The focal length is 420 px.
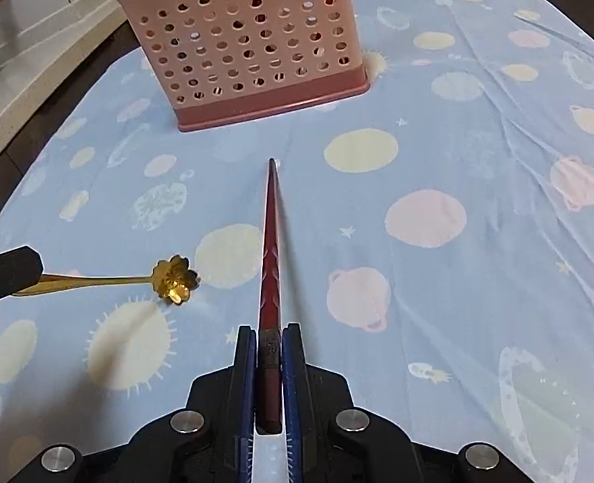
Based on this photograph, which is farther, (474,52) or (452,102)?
(474,52)

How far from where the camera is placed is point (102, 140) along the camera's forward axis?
16.41 inches

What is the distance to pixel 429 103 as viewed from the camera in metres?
0.314

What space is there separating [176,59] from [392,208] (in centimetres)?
22.3

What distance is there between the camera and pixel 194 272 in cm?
25.4

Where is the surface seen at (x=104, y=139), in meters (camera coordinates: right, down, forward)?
(-0.211, -0.112, 0.416)

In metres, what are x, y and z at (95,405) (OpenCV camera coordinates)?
(-0.115, 0.096, 0.208)

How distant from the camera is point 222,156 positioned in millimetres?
335

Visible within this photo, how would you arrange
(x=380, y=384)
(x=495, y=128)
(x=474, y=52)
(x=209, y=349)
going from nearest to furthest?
(x=380, y=384)
(x=209, y=349)
(x=495, y=128)
(x=474, y=52)

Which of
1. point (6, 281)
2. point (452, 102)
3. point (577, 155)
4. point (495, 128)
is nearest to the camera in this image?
point (6, 281)

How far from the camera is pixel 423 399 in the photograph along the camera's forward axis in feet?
0.572

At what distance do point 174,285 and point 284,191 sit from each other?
9.9 centimetres

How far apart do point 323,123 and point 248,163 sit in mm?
70

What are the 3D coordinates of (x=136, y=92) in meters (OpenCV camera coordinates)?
(-0.201, -0.189, 0.479)

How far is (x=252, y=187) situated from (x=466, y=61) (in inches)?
9.38

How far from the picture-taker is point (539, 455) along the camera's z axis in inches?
5.51

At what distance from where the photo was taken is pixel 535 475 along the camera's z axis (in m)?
0.135

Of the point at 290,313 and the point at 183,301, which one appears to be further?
the point at 183,301

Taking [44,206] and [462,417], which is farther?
[44,206]

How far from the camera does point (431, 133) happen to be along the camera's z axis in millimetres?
289

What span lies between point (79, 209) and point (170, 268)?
0.161 m

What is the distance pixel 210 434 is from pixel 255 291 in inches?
6.52

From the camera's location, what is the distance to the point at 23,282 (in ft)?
0.523
